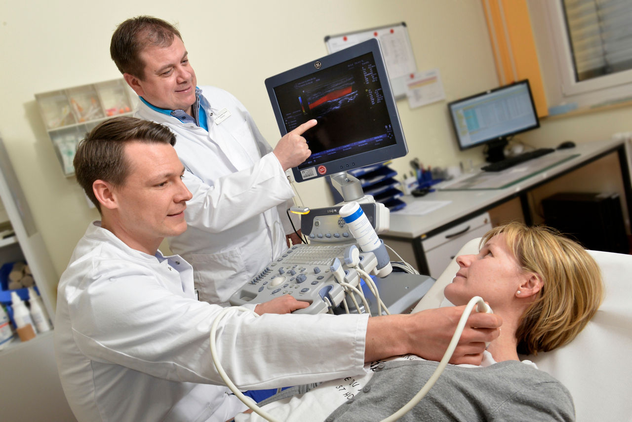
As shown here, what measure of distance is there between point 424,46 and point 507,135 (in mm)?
808

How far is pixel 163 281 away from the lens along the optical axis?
1126mm

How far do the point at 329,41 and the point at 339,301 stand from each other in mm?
1899

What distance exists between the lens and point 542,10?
118 inches

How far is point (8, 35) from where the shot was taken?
1.89 m

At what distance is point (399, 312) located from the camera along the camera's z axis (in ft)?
4.02

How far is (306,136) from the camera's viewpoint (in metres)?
1.50

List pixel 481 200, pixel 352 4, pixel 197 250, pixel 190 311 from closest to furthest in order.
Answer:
pixel 190 311
pixel 197 250
pixel 481 200
pixel 352 4

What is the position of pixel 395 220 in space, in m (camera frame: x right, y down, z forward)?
(0.41, 0.05, 2.26)

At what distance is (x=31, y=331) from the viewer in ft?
5.89

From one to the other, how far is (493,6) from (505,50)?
31 cm

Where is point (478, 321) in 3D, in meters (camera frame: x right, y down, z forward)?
(0.31, 0.21, 0.84)

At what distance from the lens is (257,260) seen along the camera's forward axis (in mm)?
1630

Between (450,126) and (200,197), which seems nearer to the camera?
(200,197)

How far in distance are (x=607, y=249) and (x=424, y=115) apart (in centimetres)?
139

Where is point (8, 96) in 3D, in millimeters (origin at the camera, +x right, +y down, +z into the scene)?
(-1320, -490, 1907)

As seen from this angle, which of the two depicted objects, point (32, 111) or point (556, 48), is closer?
point (32, 111)

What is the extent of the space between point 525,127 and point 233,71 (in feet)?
6.39

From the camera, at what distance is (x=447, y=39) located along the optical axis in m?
3.02

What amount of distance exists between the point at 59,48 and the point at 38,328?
1211 mm

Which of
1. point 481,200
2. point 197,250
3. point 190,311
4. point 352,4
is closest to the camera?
point 190,311

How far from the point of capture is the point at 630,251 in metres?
2.81

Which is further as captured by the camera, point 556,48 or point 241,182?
point 556,48
